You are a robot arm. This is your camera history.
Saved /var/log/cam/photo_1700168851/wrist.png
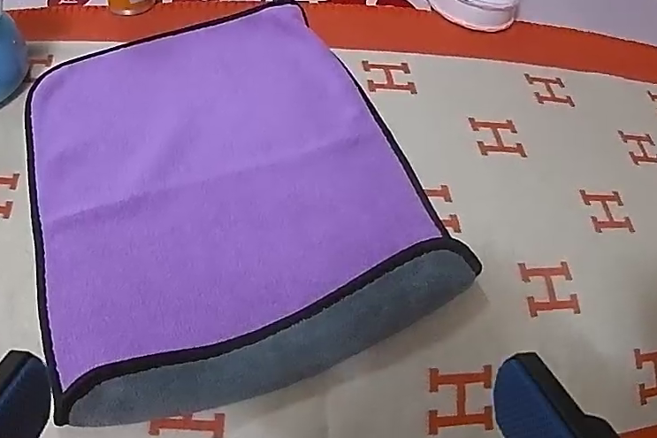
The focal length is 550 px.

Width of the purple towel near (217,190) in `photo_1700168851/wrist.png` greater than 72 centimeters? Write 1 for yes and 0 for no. 0
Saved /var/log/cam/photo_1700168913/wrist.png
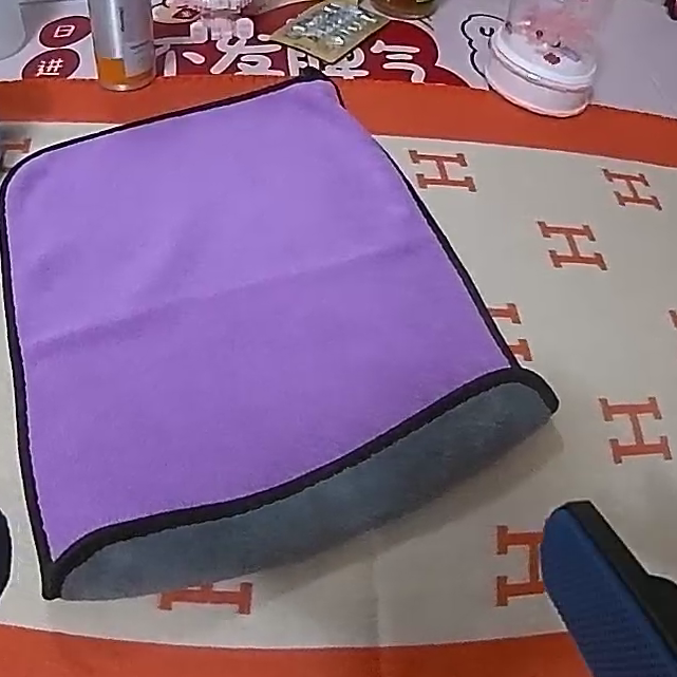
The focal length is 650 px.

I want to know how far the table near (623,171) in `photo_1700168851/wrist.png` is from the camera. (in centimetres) approximately 43.9 centimeters
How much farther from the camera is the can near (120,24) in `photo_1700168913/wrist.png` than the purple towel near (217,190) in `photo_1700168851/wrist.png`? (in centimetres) 7.0 centimeters
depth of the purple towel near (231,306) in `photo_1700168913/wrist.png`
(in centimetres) approximately 39.8 centimeters
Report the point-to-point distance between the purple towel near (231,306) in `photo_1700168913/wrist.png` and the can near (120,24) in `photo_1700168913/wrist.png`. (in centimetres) approximately 26.3 centimeters
